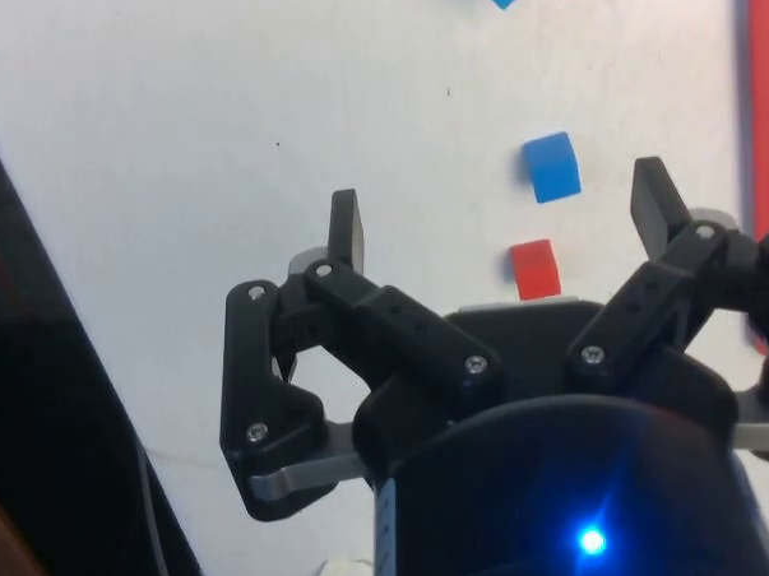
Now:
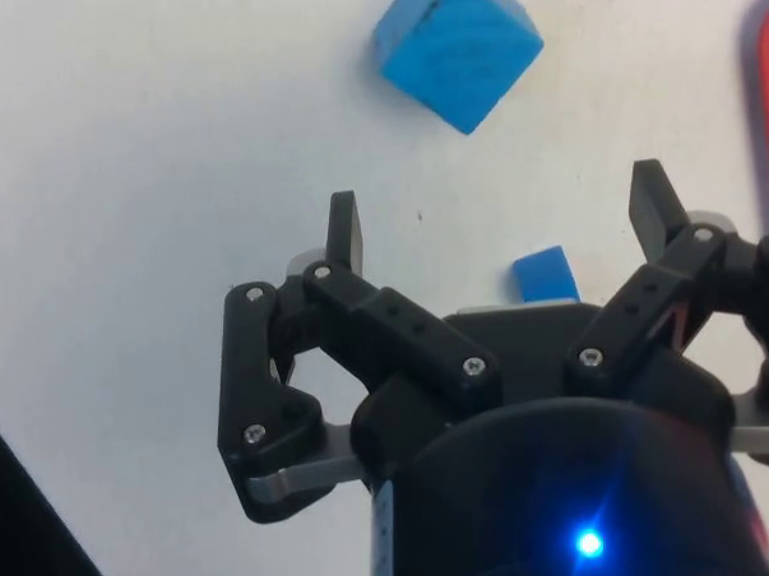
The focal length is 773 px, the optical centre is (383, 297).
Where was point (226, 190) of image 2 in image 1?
[283, 55]
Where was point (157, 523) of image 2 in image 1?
[183, 367]
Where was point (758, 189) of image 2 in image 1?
[738, 97]
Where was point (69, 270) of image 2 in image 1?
[137, 118]
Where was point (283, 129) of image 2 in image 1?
[340, 2]
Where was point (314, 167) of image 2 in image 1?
[362, 41]
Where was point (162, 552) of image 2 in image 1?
[184, 396]
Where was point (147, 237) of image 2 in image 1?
[209, 93]
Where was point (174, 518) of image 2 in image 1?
[198, 363]
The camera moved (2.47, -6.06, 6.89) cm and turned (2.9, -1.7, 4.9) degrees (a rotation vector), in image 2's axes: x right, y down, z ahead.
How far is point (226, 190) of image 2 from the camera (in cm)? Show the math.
Match in image 1: (283, 55)
Lens distortion: small
Corrected for the turn = (283, 55) rotated by (-2.9, 1.7, -4.9) degrees = (289, 106)
Disparity in y = 106 − 190 = -84 px
Pixels from centre = 106 − 297 = -191 px
Depth = (focal length × move down − pixels from centre × move ahead) / disparity = (773 × (-6.06) − (-191) × 6.89) / (-84) = (-4684.38 − (-1315.99)) / (-84) = -3368.39 / (-84) = 40.1 cm
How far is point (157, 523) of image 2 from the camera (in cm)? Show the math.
Match in image 1: (183, 367)
Lens distortion: small
Corrected for the turn = (183, 367) rotated by (-2.9, 1.7, -4.9) degrees = (214, 422)
Disparity in y = 422 − 523 = -101 px
Pixels from centre = 422 − 297 = 125 px
Depth = (focal length × move down − pixels from centre × move ahead) / disparity = (773 × (-6.06) − 125 × 6.89) / (-101) = (-4684.38 − 861.25) / (-101) = -5545.63 / (-101) = 54.9 cm
